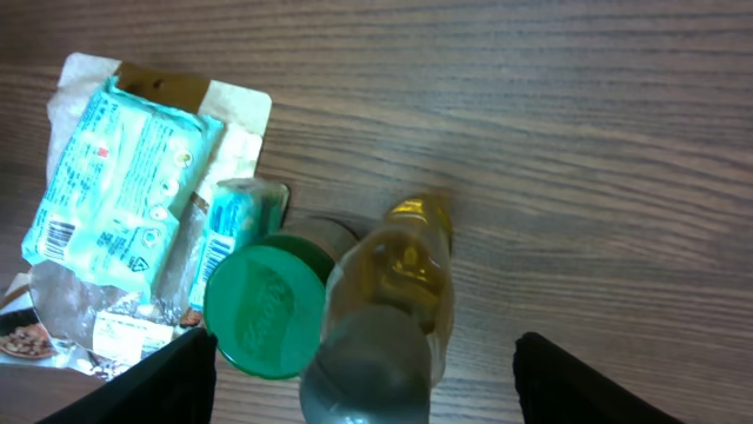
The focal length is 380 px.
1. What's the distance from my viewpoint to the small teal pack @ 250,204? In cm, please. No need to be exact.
21 centimeters
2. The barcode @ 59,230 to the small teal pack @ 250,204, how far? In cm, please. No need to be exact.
12 centimeters
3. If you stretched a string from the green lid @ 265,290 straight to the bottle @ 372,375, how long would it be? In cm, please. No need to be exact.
11 centimeters
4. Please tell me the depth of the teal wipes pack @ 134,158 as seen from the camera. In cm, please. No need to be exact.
23 centimeters
